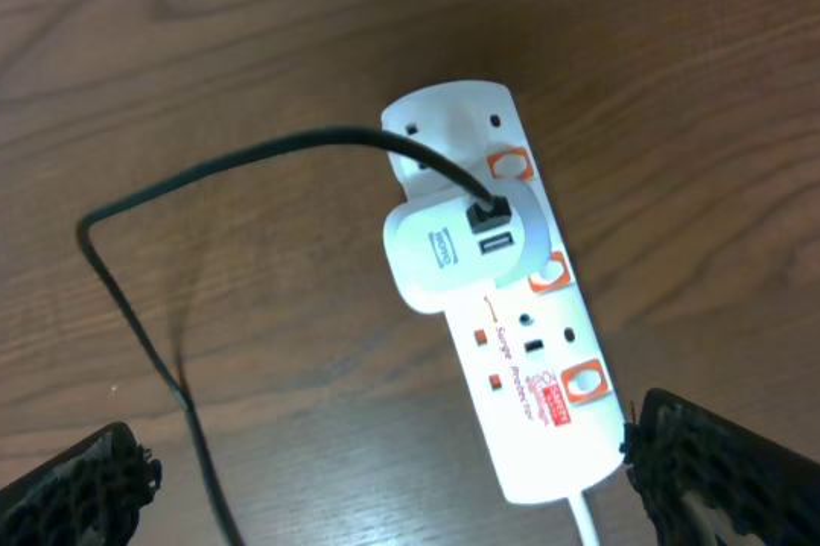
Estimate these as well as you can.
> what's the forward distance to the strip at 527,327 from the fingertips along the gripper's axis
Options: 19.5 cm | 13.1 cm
13.1 cm
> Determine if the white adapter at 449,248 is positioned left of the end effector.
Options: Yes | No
No
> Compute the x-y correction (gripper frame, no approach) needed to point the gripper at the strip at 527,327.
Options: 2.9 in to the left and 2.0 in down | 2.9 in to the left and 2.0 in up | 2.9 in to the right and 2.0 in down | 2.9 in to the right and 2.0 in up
2.9 in to the right and 2.0 in down
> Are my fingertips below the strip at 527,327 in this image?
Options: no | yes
yes
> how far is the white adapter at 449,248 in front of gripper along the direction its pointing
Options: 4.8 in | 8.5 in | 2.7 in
4.8 in
